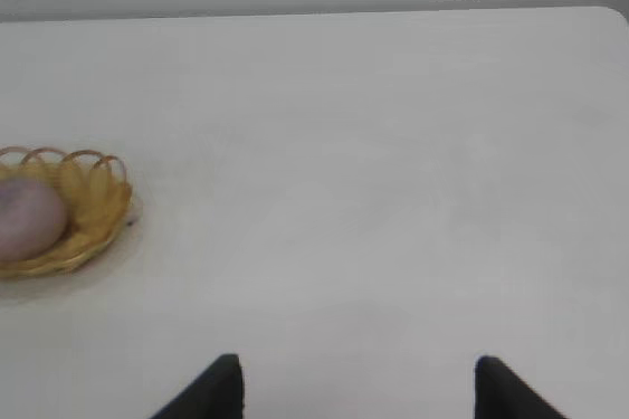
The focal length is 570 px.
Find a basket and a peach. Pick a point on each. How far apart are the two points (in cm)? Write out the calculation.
Basket: pixel (95, 209), depth ≈ 43.3 cm
Peach: pixel (25, 218), depth ≈ 38.9 cm
Offset in the image plane ≈ 2.8 cm
Depth offset = 43.3 − 38.9 = 4.4 cm
Straight-line distance = √(offset in the image plane² + depth offset²) = √(2.8² + 4.4²) = 5.2 cm
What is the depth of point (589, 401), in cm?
34.2
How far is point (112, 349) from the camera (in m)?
0.37
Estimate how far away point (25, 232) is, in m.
0.39
